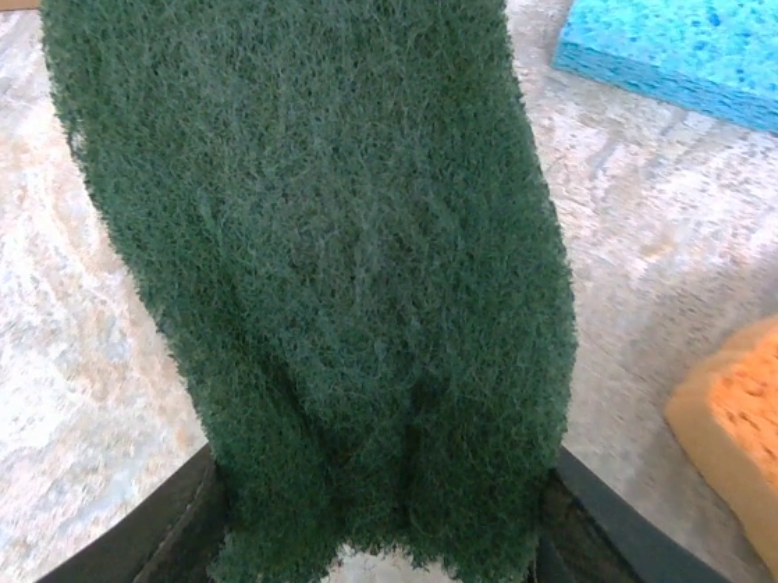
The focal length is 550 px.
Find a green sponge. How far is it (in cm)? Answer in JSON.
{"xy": [287, 96], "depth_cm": 7.2}
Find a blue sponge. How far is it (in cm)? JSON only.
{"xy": [692, 11], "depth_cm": 16.9}
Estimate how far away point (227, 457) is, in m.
0.075
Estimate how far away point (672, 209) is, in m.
0.165
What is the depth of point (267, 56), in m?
0.072
